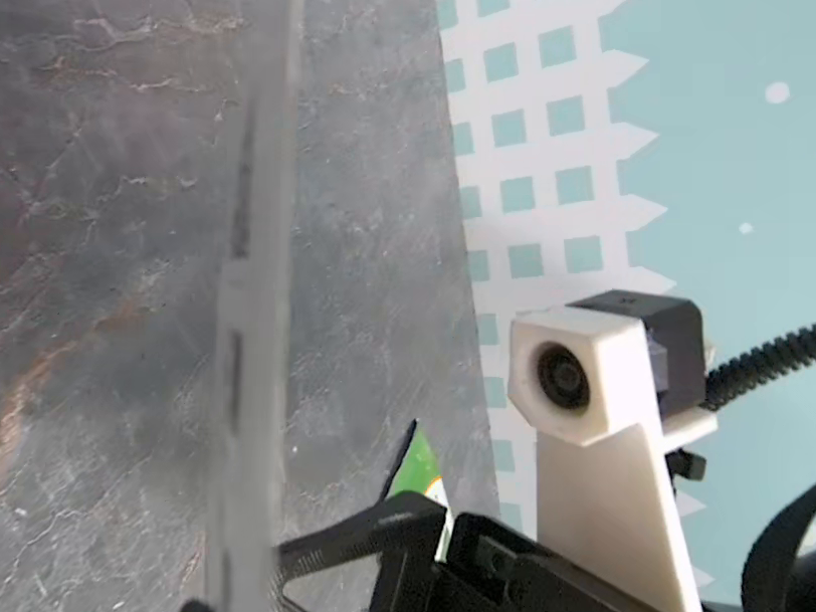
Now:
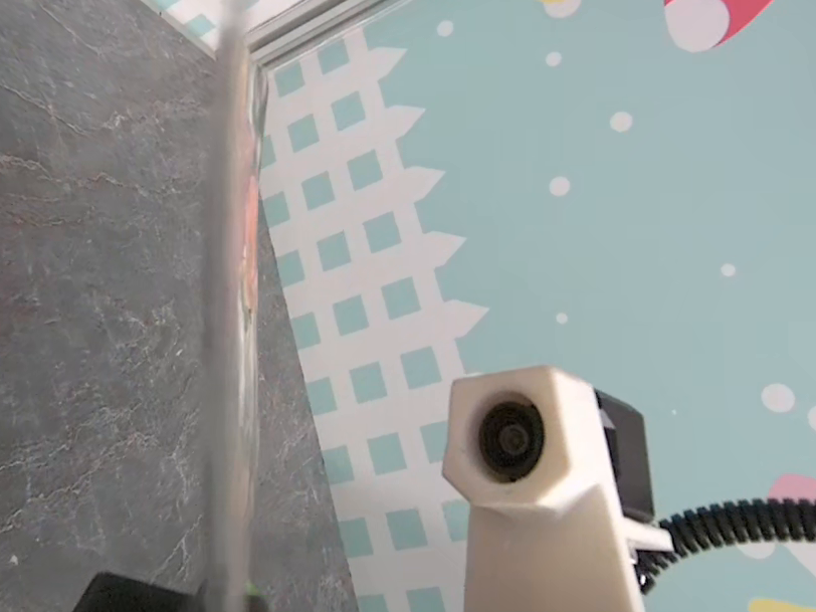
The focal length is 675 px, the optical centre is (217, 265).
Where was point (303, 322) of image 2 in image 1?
[468, 194]
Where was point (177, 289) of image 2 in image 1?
[384, 190]
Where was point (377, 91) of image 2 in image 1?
out of view
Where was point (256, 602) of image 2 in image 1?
on the gripper
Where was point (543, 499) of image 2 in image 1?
moved
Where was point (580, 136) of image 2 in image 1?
out of view
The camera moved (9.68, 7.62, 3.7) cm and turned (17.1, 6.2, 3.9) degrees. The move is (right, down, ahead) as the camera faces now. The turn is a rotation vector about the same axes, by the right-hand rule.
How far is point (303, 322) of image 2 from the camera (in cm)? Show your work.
Same point in image 1: (468, 194)
Lens distortion: small
Without the rotation = (468, 194) rotated by (-17.1, -6.2, -3.9) degrees = (391, 382)
Disparity in x = 391 - 303 = 88 px
Pixels from centre = 391 - 217 = 174 px
Depth = (focal length * move right - pixels from centre * move ahead) / disparity = (675 * 9.68 - 174 * 3.7) / 88 = (6534 - 643.8) / 88 = 5890.2 / 88 = 66.9 cm
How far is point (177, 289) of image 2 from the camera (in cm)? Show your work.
Same point in image 1: (384, 190)
Lens distortion: small
Without the rotation = (384, 190) rotated by (-17.1, -6.2, -3.9) degrees = (310, 384)
Disparity in x = 310 - 177 = 133 px
Pixels from centre = 310 - 217 = 93 px
Depth = (focal length * move right - pixels from centre * move ahead) / disparity = (675 * 9.68 - 93 * 3.7) / 133 = (6534 - 344.1) / 133 = 6189.9 / 133 = 46.5 cm
